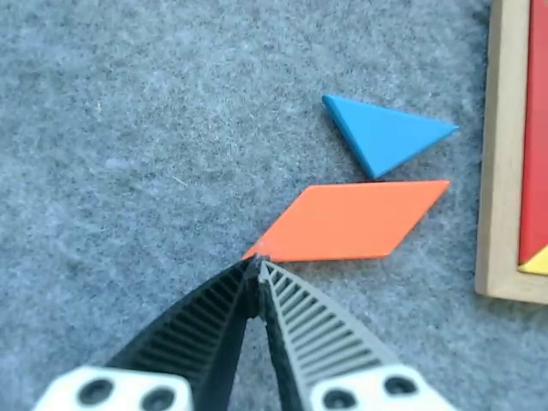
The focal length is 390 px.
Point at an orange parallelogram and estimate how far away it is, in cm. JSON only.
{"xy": [351, 221], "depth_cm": 12.7}
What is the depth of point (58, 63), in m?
0.14
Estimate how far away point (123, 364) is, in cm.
8.2
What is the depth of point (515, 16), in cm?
13.4
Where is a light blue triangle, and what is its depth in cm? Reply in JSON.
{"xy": [385, 133], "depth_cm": 13.0}
